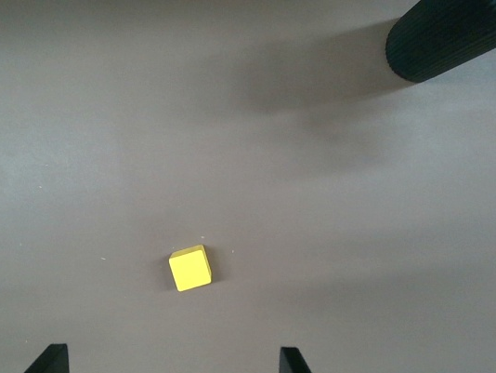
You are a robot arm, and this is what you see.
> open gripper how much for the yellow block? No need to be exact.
around 49 millimeters
